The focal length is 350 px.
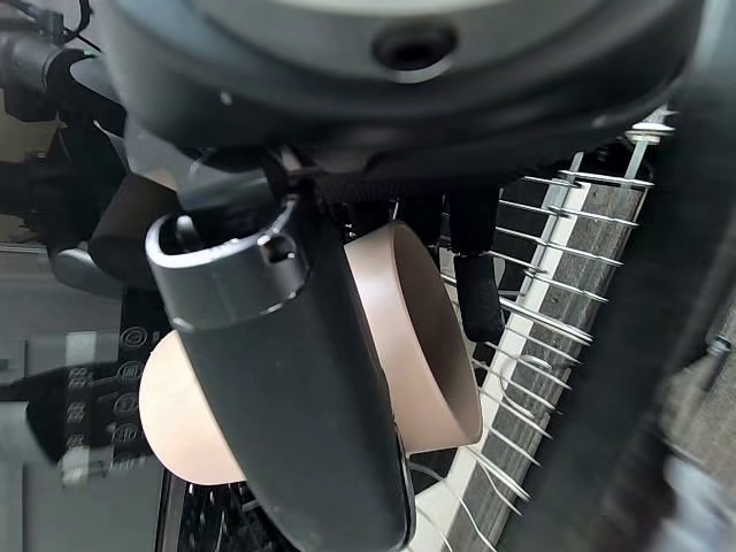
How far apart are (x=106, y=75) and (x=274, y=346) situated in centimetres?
19.4

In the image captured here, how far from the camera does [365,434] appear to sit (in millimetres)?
69

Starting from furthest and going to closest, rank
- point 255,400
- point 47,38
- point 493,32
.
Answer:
1. point 47,38
2. point 255,400
3. point 493,32

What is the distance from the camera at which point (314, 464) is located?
6.9 centimetres

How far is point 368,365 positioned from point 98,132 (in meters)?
0.196

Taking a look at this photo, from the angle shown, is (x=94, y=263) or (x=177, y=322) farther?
(x=94, y=263)

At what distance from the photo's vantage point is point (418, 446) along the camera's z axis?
10.2 centimetres

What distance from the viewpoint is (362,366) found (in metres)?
0.067

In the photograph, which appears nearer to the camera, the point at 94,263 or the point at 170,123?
the point at 170,123

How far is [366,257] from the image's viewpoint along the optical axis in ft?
0.343

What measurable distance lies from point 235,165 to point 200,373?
3.7 centimetres

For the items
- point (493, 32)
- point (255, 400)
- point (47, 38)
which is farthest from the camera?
point (47, 38)

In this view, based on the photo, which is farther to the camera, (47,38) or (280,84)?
(47,38)

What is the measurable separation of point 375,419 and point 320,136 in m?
0.054

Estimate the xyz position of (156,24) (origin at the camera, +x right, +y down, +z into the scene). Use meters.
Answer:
(-0.024, -0.031, 0.040)

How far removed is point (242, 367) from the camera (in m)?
0.060

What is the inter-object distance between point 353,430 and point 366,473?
0.46 inches

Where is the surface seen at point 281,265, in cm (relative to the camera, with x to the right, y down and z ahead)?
(-1.3, -0.4, 5.3)

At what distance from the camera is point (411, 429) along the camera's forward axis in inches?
3.81

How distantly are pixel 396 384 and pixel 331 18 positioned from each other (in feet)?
0.258

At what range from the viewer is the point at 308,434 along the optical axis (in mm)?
66

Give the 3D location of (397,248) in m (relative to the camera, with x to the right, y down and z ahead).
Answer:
(0.012, -0.015, 0.132)

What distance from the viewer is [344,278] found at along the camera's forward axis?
0.064m
